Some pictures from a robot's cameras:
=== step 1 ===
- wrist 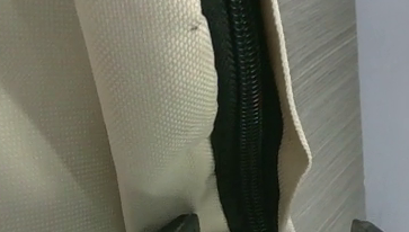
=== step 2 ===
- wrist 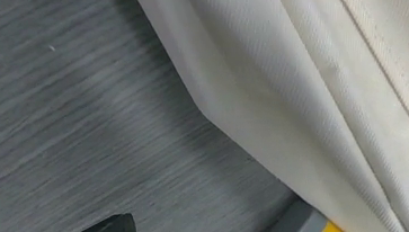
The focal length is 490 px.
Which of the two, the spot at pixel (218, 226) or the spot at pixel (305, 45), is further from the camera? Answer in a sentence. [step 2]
The spot at pixel (218, 226) is further away.
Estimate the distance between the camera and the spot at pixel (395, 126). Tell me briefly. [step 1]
Close to 439 millimeters.
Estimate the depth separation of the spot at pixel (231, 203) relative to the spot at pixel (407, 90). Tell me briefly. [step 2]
Looks like 68 millimeters.
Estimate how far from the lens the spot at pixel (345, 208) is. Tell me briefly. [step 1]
Roughly 426 millimeters.
